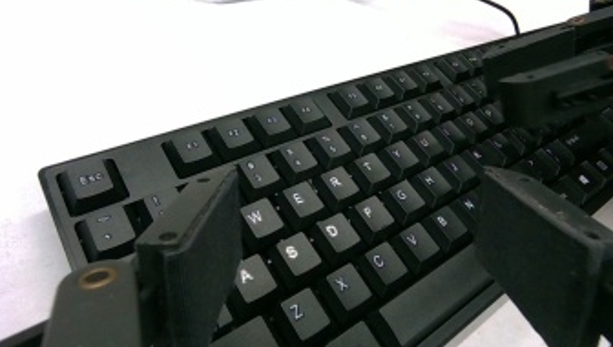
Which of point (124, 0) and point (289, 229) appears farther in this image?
point (124, 0)

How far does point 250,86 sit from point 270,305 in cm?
13.0

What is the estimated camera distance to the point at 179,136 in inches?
6.53

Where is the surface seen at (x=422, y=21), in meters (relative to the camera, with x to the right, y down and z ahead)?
(0.095, -0.124, 0.316)

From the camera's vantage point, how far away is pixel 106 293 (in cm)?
6.5

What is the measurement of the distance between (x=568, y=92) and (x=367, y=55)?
0.454 feet

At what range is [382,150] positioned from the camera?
0.613ft

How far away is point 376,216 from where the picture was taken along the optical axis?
0.162 m

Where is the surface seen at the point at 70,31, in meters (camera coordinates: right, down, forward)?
(-0.129, -0.077, 0.221)

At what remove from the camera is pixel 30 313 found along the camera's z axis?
136 millimetres

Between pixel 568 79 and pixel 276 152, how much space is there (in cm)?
12.5

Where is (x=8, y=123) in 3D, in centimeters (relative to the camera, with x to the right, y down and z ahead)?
(-13.0, -2.2, 17.8)

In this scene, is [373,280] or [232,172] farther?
[373,280]

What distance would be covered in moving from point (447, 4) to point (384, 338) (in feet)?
1.015

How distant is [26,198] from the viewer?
16.0cm

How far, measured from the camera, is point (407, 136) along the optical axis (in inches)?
7.86

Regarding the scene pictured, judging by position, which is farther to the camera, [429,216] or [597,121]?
[597,121]

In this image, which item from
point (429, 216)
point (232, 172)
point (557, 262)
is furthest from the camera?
point (429, 216)

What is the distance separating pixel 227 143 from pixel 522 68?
0.469 ft

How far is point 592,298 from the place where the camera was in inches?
2.59

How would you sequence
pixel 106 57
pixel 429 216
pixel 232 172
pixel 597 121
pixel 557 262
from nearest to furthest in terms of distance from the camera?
pixel 557 262
pixel 232 172
pixel 429 216
pixel 106 57
pixel 597 121

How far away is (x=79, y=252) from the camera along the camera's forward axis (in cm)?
13.4

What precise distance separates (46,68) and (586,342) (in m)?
0.238
